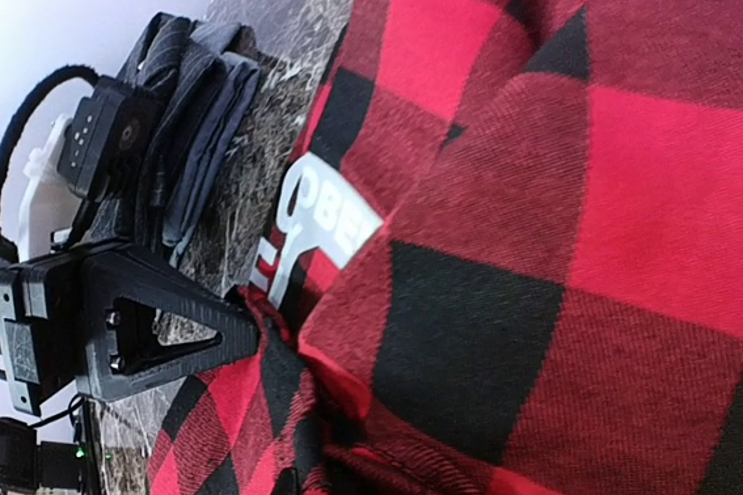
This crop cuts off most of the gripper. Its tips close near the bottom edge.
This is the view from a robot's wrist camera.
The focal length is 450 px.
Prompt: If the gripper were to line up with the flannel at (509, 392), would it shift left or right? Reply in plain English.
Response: From the hand's current position, the flannel at (509, 392) is to the right.

